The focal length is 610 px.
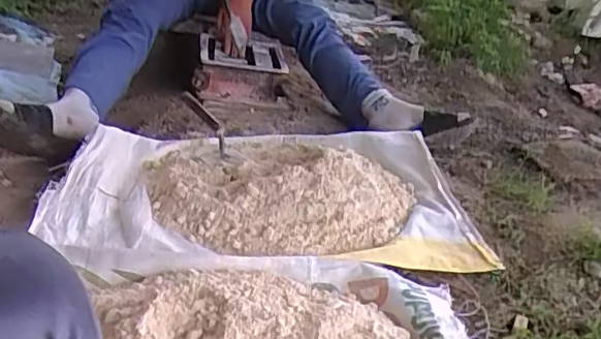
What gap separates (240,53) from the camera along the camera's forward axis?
153.3 cm

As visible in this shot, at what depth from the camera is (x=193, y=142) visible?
4.499 feet

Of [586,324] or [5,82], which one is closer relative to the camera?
[586,324]

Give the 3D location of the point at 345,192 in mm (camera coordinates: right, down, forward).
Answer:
(88, 45, 1185)

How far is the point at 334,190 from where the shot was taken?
1158mm

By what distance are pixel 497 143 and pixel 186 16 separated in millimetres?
921

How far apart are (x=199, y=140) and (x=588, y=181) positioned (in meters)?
0.914

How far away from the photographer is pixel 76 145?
1.160 m

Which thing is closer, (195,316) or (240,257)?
(195,316)

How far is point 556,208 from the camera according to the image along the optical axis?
133.7cm

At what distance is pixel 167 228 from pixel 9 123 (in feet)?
1.130

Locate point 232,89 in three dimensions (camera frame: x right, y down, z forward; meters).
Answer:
(-0.175, -0.207, 1.569)

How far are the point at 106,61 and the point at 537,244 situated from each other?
1.059 meters

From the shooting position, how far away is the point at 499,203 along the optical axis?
1.355 m

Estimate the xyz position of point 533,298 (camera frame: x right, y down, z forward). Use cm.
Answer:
(41.4, 22.8, 107.7)

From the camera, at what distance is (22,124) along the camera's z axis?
1131 mm

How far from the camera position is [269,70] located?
1.557 metres

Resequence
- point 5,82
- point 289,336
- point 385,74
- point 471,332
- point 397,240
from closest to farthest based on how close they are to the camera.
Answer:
point 289,336 < point 471,332 < point 397,240 < point 5,82 < point 385,74

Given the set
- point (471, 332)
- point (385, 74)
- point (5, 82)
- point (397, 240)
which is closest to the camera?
point (471, 332)

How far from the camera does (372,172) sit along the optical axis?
1.288 m

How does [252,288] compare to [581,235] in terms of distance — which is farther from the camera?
[581,235]

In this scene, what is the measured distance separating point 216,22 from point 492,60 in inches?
43.60

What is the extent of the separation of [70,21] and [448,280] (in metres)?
1.516
